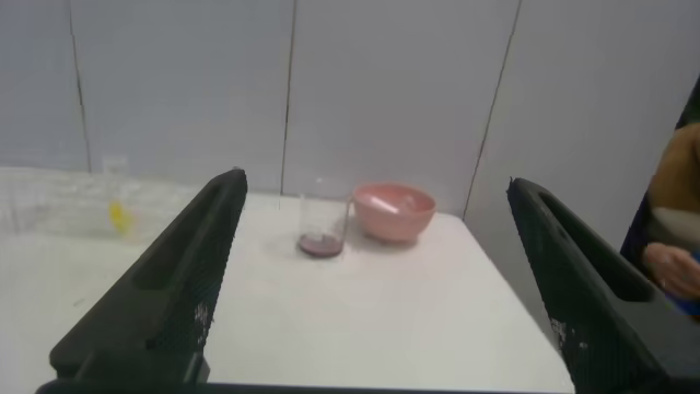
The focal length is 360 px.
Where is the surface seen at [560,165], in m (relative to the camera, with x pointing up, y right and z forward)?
(0.074, 0.451, 0.747)

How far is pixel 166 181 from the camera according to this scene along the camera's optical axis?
0.752 metres

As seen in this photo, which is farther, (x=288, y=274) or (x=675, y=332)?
(x=288, y=274)

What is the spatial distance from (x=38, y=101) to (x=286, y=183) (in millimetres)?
507

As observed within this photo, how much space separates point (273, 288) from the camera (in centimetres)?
46.0

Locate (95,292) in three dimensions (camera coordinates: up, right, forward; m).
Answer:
(-0.107, -0.294, 0.410)

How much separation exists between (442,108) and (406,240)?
28.6cm

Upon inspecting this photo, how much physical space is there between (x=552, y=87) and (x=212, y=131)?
0.678 meters

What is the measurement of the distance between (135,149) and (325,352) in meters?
0.609

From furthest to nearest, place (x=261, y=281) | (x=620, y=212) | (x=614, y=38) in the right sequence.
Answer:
(x=620, y=212), (x=614, y=38), (x=261, y=281)

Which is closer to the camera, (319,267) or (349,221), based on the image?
(319,267)

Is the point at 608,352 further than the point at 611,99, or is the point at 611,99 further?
the point at 611,99

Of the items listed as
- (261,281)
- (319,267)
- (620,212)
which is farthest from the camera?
(620,212)

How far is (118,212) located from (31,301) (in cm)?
15.2

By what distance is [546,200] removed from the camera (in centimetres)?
10.8

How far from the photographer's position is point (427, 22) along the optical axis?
64.5 centimetres

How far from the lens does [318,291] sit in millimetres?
464

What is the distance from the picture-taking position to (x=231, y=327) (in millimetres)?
385

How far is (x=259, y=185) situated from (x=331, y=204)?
0.275 meters

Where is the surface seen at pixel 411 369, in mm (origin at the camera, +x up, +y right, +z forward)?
(-172, 66, 361)

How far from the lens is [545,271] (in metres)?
0.099

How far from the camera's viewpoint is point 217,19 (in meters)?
0.642

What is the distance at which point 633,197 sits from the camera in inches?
30.69
